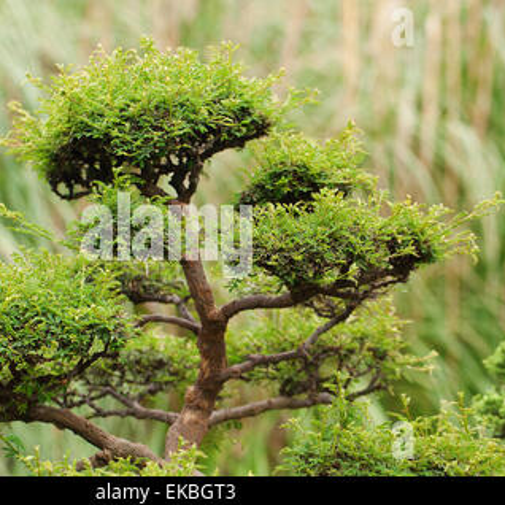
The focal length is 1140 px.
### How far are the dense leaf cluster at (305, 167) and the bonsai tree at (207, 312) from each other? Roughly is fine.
19 cm

